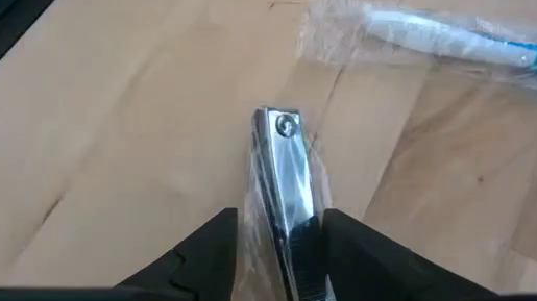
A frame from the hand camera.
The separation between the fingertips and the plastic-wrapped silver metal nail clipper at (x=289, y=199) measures 15 mm.
